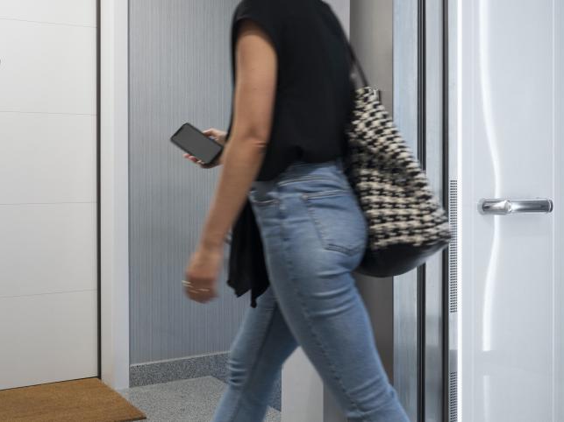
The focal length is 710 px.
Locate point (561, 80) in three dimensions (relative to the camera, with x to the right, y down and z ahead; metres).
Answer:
(0.79, -0.37, 2.09)

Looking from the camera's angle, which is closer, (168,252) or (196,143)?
(196,143)

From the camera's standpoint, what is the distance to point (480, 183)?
194cm

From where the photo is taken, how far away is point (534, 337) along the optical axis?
205 cm

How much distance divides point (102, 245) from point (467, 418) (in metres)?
1.76

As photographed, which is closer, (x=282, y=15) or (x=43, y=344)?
(x=282, y=15)

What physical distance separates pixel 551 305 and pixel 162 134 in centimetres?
176

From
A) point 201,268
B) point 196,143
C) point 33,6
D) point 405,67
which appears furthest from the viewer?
point 33,6

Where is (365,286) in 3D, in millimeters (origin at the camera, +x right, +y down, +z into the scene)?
(216, 198, 1880)

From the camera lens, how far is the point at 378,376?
1222 millimetres

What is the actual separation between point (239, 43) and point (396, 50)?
72cm

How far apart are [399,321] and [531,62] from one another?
32.1 inches

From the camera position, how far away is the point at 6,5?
2.86 meters

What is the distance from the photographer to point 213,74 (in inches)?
129

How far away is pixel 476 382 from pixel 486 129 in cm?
68

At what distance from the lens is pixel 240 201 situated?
3.81 ft

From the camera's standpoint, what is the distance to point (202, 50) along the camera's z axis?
3.23m

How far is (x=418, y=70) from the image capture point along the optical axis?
73.3 inches

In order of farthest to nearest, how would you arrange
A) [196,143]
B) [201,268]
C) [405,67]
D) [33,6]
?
1. [33,6]
2. [405,67]
3. [196,143]
4. [201,268]

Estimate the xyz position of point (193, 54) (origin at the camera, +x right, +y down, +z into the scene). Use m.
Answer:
(-0.40, -0.71, 3.20)

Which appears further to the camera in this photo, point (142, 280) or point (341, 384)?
point (142, 280)

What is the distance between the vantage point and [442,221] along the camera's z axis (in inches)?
49.0

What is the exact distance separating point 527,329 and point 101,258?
1827 mm
